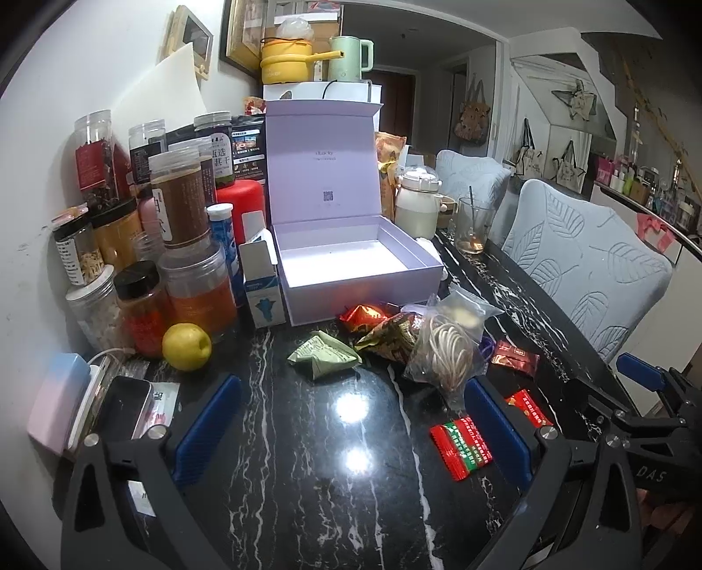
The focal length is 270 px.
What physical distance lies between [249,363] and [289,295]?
0.307 feet

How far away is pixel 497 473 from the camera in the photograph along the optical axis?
181 millimetres

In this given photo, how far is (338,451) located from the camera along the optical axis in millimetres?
209

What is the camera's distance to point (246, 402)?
242 millimetres

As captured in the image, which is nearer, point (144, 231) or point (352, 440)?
point (352, 440)

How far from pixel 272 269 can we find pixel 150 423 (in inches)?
8.71

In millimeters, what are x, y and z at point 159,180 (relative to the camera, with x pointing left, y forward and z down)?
(190, 202, -116)

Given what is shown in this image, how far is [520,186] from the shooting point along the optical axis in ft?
5.790

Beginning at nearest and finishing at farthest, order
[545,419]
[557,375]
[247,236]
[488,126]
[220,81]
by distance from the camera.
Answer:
[545,419], [557,375], [247,236], [220,81], [488,126]

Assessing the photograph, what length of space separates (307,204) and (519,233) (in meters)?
0.515

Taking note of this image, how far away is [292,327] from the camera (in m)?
0.339

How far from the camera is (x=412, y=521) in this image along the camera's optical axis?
154 millimetres

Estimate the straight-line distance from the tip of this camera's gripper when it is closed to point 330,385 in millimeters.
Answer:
151

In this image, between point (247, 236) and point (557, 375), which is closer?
point (557, 375)

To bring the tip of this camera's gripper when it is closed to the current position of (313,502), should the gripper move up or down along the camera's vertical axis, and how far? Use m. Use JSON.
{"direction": "down", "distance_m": 0.130}

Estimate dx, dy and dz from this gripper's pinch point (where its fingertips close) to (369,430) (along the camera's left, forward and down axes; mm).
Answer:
(-19, 97, 89)

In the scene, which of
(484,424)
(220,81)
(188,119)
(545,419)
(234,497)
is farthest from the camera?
(220,81)

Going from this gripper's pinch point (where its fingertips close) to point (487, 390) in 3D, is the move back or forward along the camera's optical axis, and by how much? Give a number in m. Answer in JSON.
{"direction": "back", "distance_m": 0.040}

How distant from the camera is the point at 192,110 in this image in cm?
43.4

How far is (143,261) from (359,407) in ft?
0.991

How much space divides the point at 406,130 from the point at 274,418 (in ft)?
13.776

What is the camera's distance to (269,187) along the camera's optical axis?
1.497 feet

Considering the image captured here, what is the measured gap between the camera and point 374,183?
0.516 meters

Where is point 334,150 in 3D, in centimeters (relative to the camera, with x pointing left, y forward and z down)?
(3.0, 47.4, -28.8)

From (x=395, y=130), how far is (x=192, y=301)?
4095 millimetres

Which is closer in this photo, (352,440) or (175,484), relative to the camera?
(175,484)

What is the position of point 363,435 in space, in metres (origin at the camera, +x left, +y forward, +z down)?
(-0.013, 0.223, 0.127)
